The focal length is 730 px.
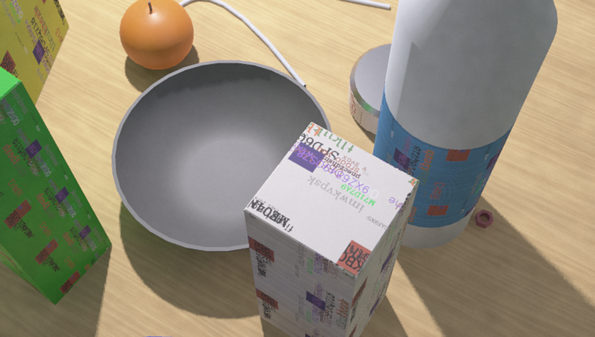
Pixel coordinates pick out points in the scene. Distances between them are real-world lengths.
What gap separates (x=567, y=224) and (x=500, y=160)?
7.7cm

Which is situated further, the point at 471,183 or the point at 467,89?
the point at 471,183

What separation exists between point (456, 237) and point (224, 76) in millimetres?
238

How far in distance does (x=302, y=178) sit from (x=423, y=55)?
95mm

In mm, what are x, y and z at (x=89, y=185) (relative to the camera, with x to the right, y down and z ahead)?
(-176, 15, 617)

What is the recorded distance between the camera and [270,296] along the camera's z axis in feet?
1.639

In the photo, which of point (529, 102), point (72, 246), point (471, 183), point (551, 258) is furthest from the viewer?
point (529, 102)

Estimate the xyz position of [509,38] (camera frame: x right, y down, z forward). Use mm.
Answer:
(109, -67, 376)

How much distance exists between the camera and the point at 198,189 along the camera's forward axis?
0.611 metres

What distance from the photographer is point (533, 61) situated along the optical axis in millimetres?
389

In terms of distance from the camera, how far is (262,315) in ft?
1.810

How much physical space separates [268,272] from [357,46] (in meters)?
0.301

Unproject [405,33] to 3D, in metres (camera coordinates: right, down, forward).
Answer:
(0.059, -0.074, 0.401)

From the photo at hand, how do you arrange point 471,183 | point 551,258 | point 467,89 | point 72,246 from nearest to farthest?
point 467,89 < point 471,183 < point 72,246 < point 551,258

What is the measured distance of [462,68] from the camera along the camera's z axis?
386 millimetres

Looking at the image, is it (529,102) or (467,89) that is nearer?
(467,89)

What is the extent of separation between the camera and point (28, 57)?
2.069 feet

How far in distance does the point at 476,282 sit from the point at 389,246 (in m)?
0.169

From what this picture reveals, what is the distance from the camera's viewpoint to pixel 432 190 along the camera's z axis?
0.502 metres

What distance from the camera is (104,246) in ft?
1.908

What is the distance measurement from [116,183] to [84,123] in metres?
0.111

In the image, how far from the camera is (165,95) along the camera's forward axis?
24.33 inches

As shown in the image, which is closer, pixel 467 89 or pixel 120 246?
pixel 467 89
